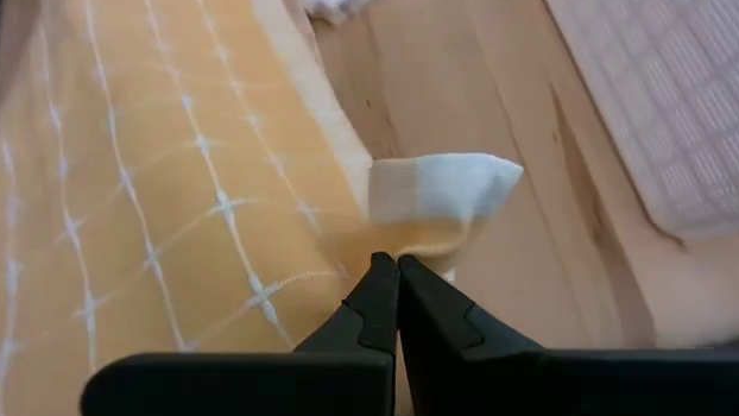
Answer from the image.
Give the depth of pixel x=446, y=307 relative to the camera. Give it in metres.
0.074
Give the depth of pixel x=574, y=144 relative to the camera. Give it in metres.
0.291
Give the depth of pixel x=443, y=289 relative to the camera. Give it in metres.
0.083
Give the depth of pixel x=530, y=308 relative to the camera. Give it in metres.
0.249
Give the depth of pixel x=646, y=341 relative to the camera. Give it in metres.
0.244
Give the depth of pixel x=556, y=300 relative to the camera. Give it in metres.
0.251
